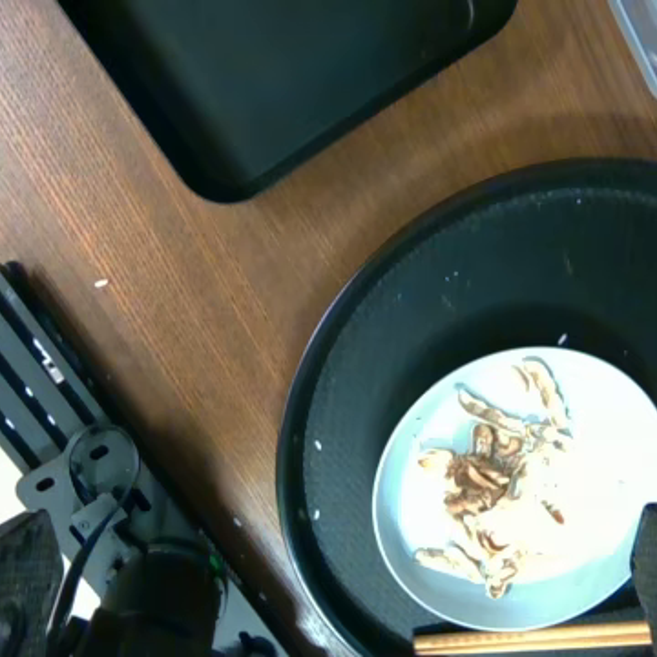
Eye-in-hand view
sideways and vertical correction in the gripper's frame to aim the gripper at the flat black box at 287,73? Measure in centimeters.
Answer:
left by 3.5, up by 5.6
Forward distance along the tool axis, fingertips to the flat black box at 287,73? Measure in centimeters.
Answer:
27.3
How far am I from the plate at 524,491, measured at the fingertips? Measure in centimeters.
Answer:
30.2
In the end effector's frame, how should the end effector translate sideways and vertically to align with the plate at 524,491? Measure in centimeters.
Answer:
right by 10.8, down by 18.1
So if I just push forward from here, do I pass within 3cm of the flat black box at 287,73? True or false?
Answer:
false
